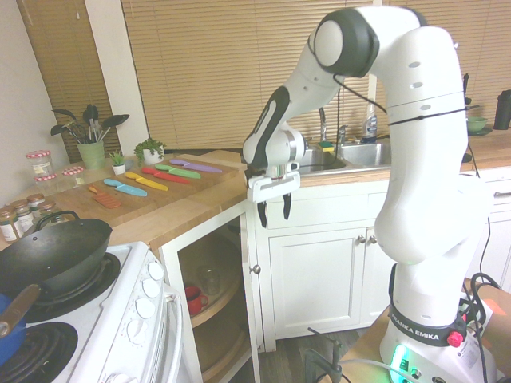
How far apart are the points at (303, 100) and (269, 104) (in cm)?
9.1
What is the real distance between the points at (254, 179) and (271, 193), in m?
0.083
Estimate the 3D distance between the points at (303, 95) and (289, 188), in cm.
41.2
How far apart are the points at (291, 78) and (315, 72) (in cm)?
7.3
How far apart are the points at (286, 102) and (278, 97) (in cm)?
2.4
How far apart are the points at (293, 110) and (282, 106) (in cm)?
2.8
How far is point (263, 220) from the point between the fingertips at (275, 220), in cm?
5.2
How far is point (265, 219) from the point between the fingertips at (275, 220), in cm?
5.6
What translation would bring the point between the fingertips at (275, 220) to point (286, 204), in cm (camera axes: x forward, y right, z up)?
-0.5, 3.8, 5.5
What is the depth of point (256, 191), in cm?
97.3
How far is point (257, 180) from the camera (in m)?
0.966
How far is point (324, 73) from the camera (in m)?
0.643
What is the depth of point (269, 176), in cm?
99.0
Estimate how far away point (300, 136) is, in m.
0.877
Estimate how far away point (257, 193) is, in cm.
97.7
